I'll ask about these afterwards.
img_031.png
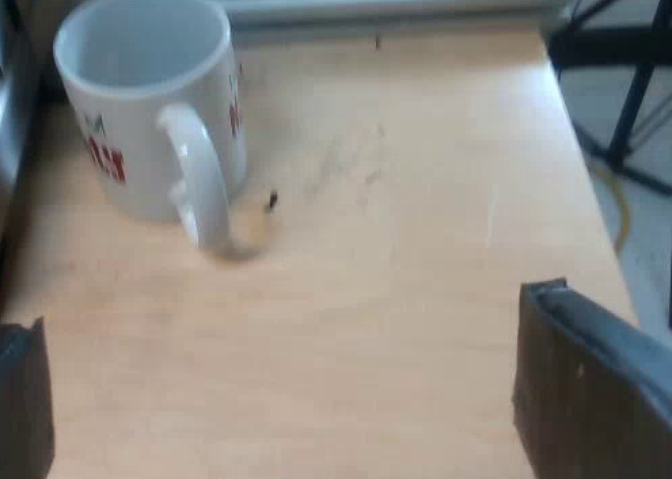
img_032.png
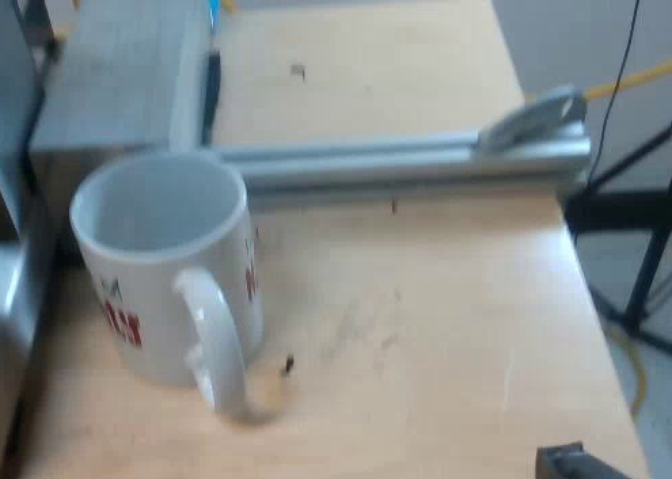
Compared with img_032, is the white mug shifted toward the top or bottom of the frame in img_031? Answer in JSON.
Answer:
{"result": "top"}
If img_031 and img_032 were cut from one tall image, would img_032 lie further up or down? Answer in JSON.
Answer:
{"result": "up"}
